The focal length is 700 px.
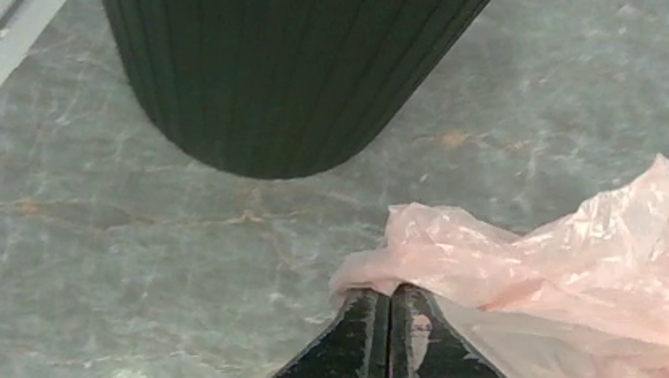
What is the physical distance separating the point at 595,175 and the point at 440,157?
0.394 ft

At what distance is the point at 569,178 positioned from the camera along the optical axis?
0.492 meters

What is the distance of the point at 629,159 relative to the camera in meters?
0.508

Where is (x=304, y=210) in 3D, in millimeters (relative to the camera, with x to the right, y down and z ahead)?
(-18, 14, 446)

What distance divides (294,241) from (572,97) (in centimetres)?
24.2

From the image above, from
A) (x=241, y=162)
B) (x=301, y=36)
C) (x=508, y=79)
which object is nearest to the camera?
(x=301, y=36)

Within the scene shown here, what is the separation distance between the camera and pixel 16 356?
1.273 feet

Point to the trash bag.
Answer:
(610, 273)

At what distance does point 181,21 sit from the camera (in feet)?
0.927

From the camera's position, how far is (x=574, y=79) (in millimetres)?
522

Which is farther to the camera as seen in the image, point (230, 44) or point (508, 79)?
point (508, 79)

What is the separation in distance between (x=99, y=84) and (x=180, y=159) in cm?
6.9

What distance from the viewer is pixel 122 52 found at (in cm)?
38.9

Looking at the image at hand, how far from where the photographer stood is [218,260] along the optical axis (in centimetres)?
42.5

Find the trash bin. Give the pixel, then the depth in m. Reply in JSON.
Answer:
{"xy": [302, 15], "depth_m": 0.250}

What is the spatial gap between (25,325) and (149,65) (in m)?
0.161

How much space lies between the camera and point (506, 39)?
52.4 centimetres

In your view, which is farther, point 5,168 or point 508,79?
point 508,79

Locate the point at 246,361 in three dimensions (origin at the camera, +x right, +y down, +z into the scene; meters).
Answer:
(-0.050, 0.099, 0.408)
